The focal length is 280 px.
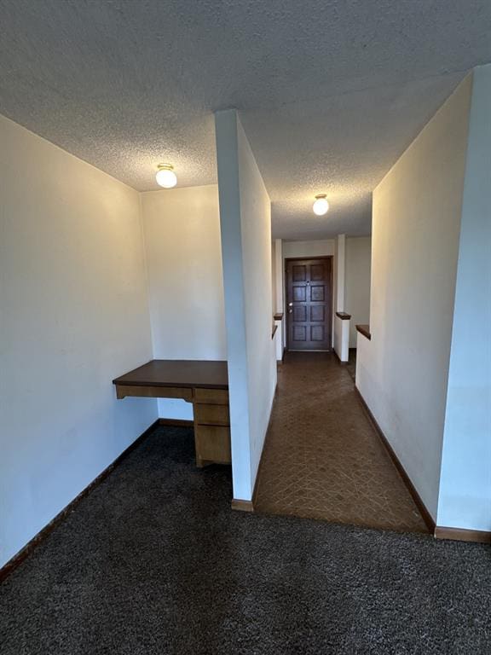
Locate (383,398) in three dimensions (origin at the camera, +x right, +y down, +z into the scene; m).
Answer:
(1.29, 0.67, 2.59)

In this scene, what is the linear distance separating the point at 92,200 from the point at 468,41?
2.32m

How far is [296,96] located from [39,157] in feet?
5.12

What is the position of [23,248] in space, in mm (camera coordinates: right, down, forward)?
(-1287, -457, 1603)

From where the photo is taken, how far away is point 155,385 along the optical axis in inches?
88.2

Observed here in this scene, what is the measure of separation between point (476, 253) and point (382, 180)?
163 cm

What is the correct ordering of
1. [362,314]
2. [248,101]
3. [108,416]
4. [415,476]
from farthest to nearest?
1. [362,314]
2. [108,416]
3. [415,476]
4. [248,101]

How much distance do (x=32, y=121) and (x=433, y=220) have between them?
2358 mm

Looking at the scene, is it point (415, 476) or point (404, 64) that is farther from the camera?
point (415, 476)

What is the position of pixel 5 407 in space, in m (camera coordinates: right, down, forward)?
(-1.30, 0.43, 1.50)

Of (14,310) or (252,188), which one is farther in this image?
(252,188)

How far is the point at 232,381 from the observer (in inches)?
68.8

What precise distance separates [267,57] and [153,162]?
1207 mm

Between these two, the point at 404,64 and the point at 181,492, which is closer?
the point at 404,64

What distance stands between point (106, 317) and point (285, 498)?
196 cm

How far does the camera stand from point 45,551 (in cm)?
161

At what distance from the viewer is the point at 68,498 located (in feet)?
6.19

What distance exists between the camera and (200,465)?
230 centimetres

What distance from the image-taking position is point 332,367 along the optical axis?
496 cm

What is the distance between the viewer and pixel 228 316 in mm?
1672

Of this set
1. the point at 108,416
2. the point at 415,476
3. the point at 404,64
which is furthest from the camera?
the point at 108,416

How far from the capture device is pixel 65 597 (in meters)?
1.36

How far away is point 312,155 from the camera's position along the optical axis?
6.81 feet
